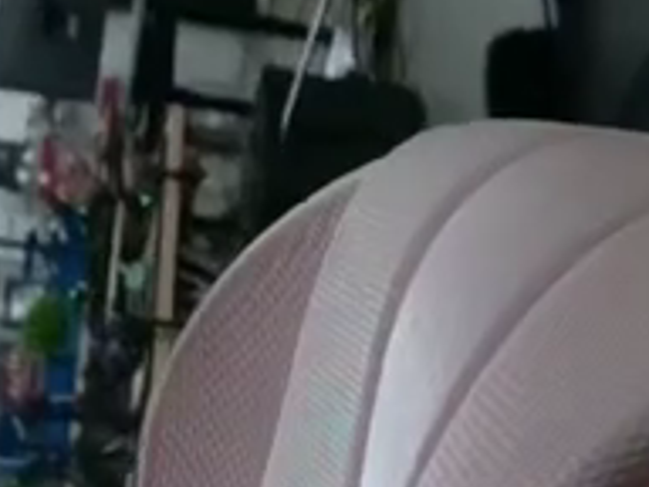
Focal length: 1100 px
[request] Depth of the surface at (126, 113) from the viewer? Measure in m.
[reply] about 4.23 meters
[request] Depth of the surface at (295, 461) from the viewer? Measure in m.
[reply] about 0.14 meters
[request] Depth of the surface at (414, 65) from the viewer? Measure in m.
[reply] about 4.25 meters
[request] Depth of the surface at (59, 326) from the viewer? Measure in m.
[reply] about 3.84 meters
